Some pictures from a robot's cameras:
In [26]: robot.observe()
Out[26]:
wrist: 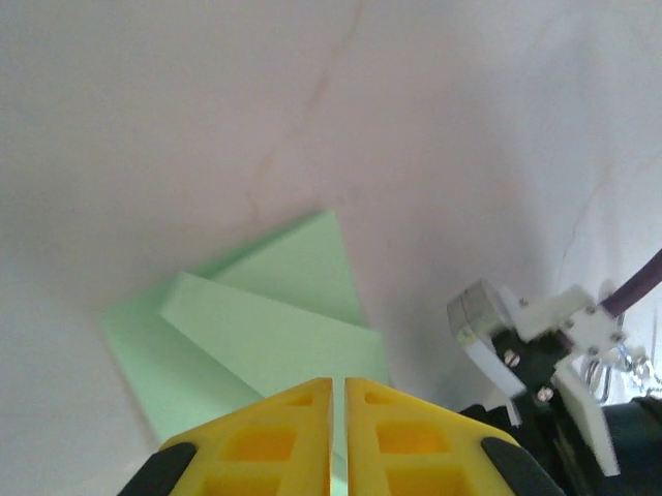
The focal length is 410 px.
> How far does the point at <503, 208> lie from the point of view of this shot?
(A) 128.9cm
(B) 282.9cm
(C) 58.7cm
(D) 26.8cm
(D)
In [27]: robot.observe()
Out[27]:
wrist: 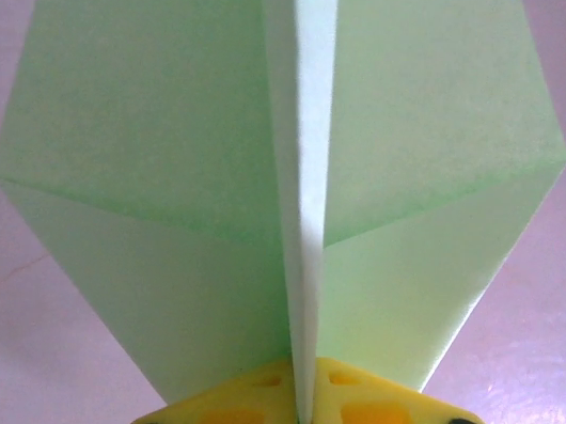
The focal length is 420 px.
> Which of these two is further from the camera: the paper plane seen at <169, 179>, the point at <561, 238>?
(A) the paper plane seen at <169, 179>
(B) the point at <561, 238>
(B)
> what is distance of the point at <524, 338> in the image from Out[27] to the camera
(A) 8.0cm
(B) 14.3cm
(B)
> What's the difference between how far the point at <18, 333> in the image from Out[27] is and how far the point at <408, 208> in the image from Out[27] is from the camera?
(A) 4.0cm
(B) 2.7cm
(B)
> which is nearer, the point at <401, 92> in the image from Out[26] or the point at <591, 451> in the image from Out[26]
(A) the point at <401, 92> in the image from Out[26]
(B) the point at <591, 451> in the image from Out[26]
(B)
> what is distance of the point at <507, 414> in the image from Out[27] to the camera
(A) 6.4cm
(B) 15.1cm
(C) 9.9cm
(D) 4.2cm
(B)
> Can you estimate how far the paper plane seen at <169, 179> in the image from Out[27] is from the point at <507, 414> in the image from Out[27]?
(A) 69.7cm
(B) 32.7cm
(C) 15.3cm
(C)
